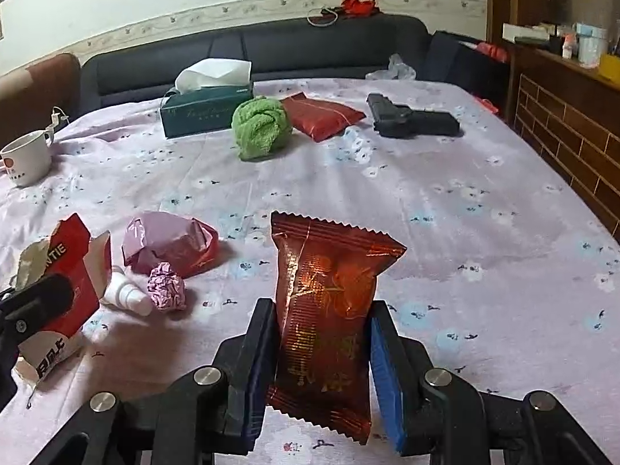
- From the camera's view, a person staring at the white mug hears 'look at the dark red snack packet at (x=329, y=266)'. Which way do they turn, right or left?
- Right
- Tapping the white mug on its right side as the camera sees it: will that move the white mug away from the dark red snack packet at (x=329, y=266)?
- Yes
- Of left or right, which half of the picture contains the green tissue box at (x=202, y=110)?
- Left
